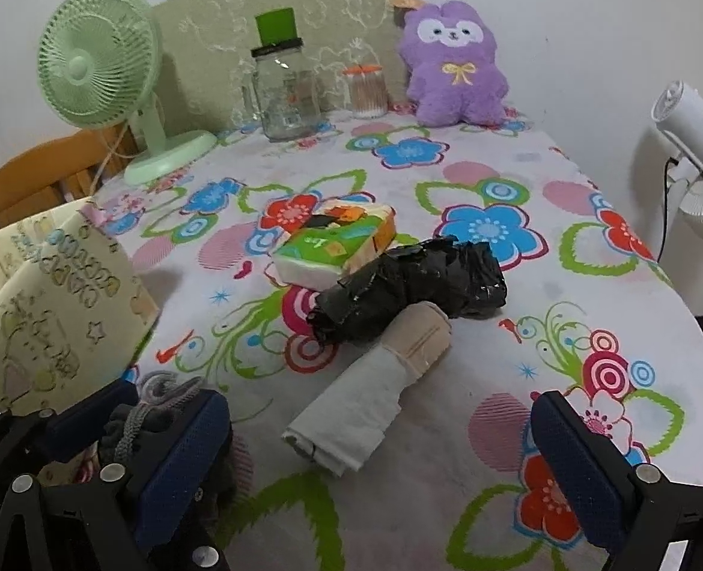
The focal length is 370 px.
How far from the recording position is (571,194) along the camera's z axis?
0.270 metres

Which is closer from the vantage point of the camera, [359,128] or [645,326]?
[645,326]

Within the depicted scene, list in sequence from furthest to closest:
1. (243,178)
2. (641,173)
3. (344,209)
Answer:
(641,173)
(243,178)
(344,209)

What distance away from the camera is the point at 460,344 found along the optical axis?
0.177m

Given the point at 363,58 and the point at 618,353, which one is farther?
the point at 363,58

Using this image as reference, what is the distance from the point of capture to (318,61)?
51.7cm

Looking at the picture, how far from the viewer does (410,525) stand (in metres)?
0.116

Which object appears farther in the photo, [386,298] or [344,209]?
[344,209]

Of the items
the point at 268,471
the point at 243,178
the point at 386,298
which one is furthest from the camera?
the point at 243,178

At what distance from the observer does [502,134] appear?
1.286 ft

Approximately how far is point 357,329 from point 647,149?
0.724 metres

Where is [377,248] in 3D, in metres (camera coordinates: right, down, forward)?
(0.016, -0.023, 0.232)

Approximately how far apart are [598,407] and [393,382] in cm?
9.6

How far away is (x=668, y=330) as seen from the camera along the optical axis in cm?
15.2

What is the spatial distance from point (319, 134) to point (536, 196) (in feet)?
1.004

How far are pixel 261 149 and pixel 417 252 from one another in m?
0.371

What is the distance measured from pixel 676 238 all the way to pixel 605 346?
825mm

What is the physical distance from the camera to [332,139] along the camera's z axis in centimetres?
44.4

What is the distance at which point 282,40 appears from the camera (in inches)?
15.36

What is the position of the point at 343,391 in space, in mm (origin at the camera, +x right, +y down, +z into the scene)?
(-4, 43, 147)

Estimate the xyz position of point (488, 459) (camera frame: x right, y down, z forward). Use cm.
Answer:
(5.4, 7.0, 13.0)

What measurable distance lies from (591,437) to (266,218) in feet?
0.929

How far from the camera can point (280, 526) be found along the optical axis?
0.122 metres
